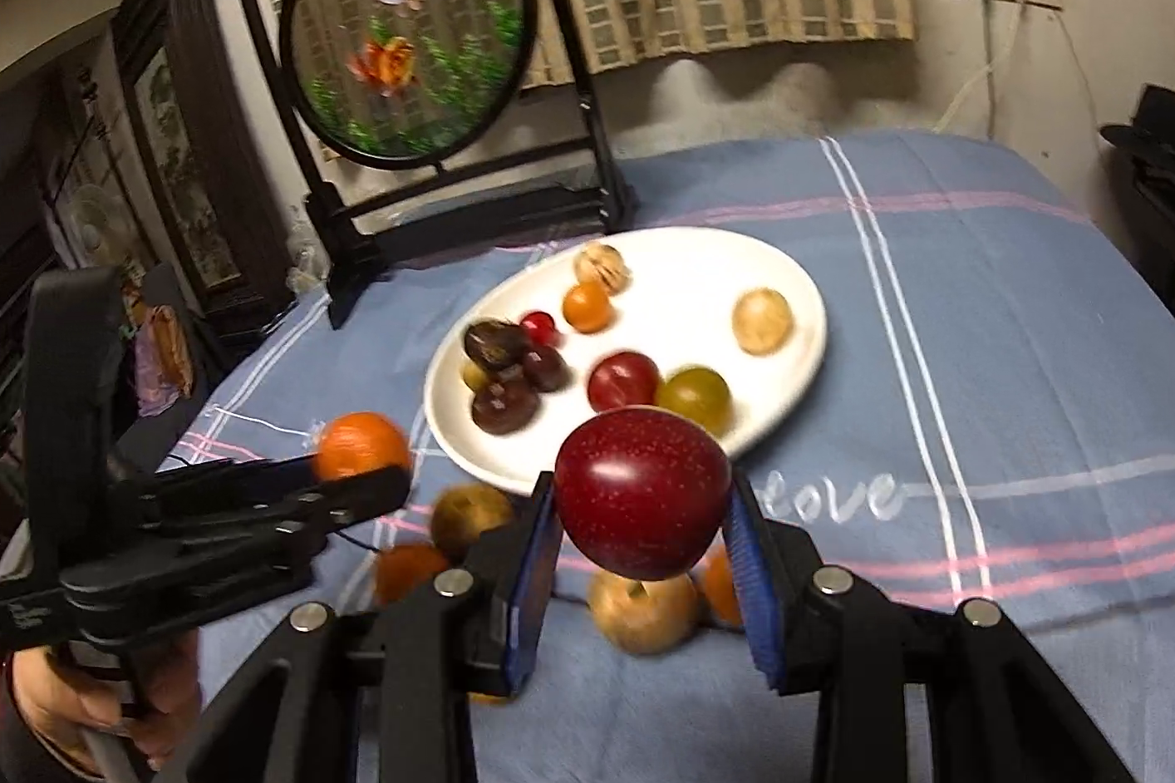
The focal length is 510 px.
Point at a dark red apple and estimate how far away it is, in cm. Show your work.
Position in the image: (641, 479)
Edges: (556, 461), (721, 521)
Apparent size = sqrt((721 - 556)**2 + (521 - 461)**2) = 176 px
Real size ~ 3.8 cm
Depth = focal length * real size / apparent size = 510 * 3.8 / 176 = 11.0 cm
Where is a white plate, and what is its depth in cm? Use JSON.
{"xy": [673, 313], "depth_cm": 36.0}
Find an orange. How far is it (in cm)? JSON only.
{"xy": [354, 441], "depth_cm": 17.6}
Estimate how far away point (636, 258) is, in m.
0.404
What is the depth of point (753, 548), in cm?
8.9
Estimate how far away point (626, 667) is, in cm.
18.4
